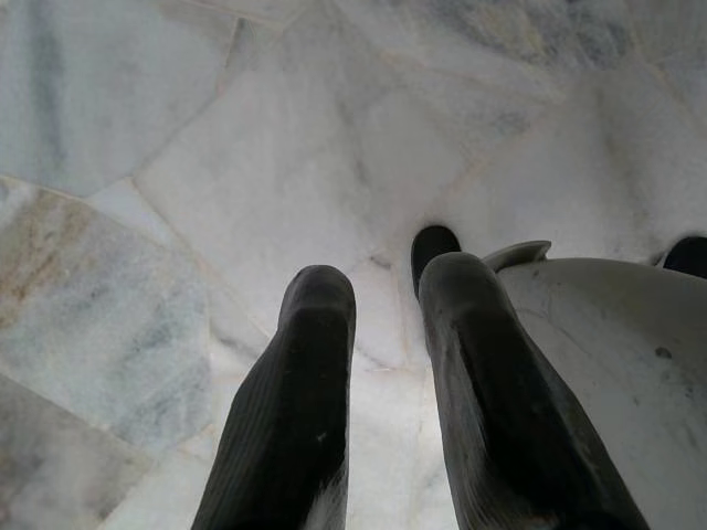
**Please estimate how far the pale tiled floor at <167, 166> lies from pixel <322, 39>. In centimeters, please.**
~28.4 cm.

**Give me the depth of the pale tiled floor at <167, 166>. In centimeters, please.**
~64.7 cm.

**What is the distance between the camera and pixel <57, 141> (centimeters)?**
~66.0 cm.

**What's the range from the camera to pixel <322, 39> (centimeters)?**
~60.6 cm.

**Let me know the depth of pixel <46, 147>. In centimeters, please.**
~66.2 cm.

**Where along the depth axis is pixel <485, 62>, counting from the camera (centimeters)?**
~59.2 cm.

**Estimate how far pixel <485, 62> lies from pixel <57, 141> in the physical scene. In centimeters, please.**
~62.7 cm.

